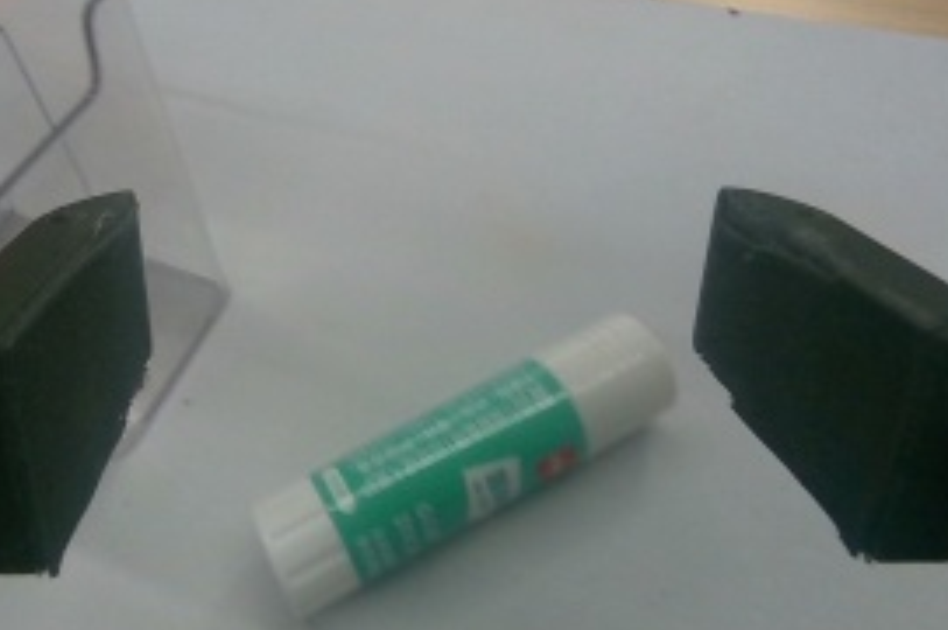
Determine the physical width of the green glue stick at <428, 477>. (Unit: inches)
1.0 inches or so.
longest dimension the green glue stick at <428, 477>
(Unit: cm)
That's around 9.8 centimeters.
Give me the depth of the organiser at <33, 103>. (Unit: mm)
Its depth is about 173 millimeters.
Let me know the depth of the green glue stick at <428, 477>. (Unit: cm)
Maybe 15.9 centimeters.
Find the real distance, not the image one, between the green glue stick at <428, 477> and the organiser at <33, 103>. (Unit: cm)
About 12.1 centimeters apart.
